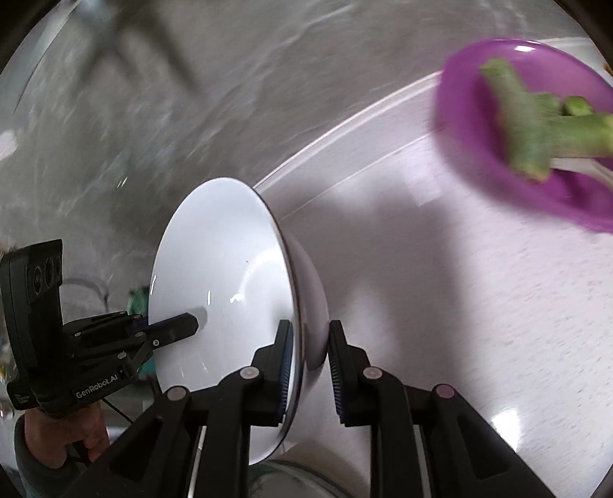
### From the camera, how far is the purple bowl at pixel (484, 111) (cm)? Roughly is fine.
Roughly 14 centimetres from the viewpoint.

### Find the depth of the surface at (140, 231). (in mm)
Estimated at 298 millimetres.

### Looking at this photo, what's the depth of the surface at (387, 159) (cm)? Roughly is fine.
That's 25 centimetres.

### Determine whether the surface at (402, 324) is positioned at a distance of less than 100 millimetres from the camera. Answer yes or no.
No

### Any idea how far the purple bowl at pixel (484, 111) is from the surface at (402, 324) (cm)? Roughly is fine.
Approximately 20 centimetres.

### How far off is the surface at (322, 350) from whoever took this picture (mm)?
The depth is 101 millimetres.

